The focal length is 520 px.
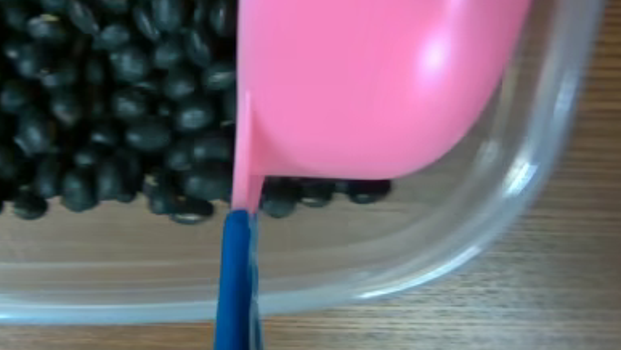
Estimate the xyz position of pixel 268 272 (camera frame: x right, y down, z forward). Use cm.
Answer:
(-1.6, 3.6, 19.2)

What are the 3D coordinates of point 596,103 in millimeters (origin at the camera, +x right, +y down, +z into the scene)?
(96, -24, 191)

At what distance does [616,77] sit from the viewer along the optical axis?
0.189 meters

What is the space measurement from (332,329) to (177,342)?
0.062 m

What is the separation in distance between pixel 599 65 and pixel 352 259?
105 millimetres

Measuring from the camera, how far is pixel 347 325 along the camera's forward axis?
8.26 inches

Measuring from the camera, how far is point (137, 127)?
0.138 m

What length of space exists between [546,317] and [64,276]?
0.193 m

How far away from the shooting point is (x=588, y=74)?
18.6 cm

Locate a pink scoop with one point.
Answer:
(374, 34)

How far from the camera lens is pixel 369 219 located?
0.630 feet

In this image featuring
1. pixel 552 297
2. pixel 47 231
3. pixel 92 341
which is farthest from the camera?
pixel 552 297

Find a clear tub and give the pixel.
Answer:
[438,235]

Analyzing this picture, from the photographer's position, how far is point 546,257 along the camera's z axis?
8.41 inches

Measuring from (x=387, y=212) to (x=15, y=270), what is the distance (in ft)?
0.447

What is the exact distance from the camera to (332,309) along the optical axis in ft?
0.675

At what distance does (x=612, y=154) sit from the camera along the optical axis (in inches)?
7.89

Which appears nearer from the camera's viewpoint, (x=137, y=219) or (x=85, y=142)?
(x=85, y=142)

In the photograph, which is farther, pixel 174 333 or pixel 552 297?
pixel 552 297
